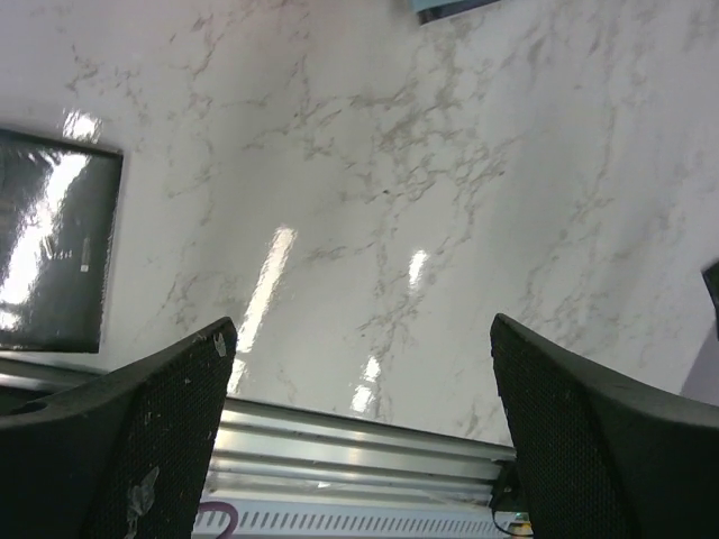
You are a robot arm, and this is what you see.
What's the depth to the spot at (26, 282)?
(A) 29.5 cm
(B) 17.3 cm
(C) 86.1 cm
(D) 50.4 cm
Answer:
(A)
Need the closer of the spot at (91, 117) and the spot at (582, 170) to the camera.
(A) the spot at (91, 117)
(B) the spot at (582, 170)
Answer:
(A)
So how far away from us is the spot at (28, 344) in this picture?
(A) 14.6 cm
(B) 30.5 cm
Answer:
(B)
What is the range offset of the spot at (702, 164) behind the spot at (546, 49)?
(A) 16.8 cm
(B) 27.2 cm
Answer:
(A)
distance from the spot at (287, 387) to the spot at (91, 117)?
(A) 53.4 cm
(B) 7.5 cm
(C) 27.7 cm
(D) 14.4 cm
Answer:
(C)
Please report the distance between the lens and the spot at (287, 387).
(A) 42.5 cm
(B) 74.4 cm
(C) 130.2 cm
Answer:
(A)
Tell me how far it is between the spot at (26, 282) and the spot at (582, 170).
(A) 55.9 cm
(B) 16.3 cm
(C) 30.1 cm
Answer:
(A)
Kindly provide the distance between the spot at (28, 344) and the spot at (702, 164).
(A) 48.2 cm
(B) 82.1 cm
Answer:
(B)
